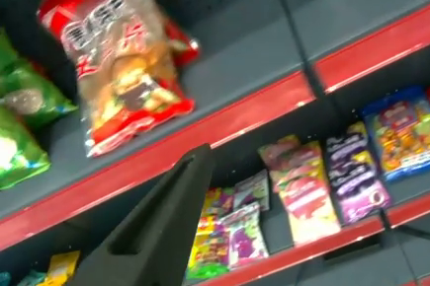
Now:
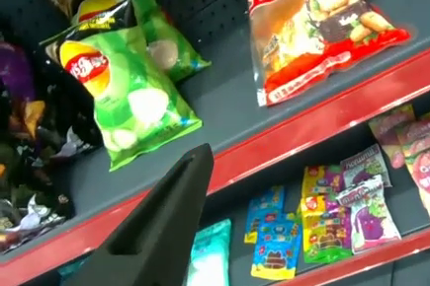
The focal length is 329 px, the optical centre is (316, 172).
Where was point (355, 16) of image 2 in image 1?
[147, 91]
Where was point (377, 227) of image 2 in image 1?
[249, 246]
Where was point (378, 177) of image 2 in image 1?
[256, 201]
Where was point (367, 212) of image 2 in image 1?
[242, 233]
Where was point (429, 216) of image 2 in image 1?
[292, 237]
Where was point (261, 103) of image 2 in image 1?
[89, 153]
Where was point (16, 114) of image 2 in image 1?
out of view
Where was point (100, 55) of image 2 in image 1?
out of view
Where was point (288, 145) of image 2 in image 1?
[103, 191]
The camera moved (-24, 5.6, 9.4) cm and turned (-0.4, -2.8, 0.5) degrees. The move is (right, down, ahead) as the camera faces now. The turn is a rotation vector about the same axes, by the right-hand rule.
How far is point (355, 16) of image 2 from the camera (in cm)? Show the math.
In image 1: (147, 91)
Lens distortion: small
Without the rotation = (147, 91) rotated by (0.4, 2.8, -0.5) degrees = (166, 92)
Shift in x = 166 - 355 = -189 px
Pixels from centre = 166 - 316 = -150 px
Depth = (focal length · move right - pixels from centre · move ahead) / shift = (329 · (-24) - (-150) · 9.4) / (-189) = (-7896 - (-1410)) / (-189) = -6486 / (-189) = 34.3 cm
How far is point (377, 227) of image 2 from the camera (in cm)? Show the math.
In image 1: (249, 246)
Lens distortion: small
Without the rotation = (249, 246) rotated by (0.4, 2.8, -0.5) degrees = (266, 243)
Shift in x = 266 - 377 = -111 px
Pixels from centre = 266 - 316 = -50 px
Depth = (focal length · move right - pixels from centre · move ahead) / shift = (329 · (-24) - (-50) · 9.4) / (-111) = (-7896 - (-470)) / (-111) = -7426 / (-111) = 66.9 cm
